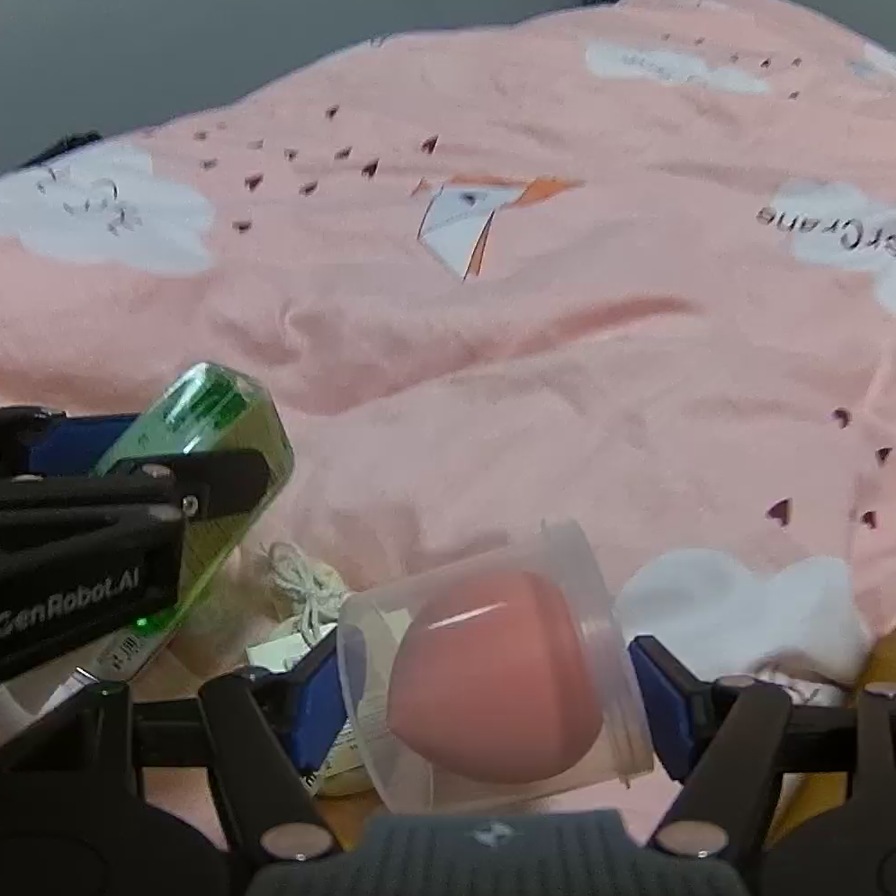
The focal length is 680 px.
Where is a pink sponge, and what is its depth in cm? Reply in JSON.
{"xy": [489, 690], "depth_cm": 11.4}
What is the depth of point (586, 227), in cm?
40.9
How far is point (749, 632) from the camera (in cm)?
24.5
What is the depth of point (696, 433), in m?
0.290
